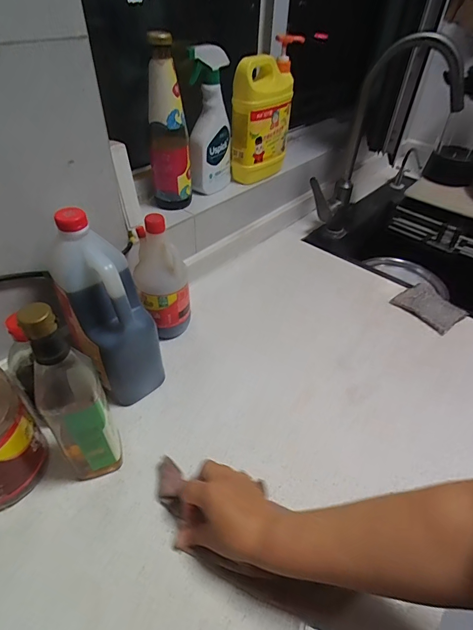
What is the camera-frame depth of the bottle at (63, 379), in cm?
40.5
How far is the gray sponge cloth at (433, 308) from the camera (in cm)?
75.1
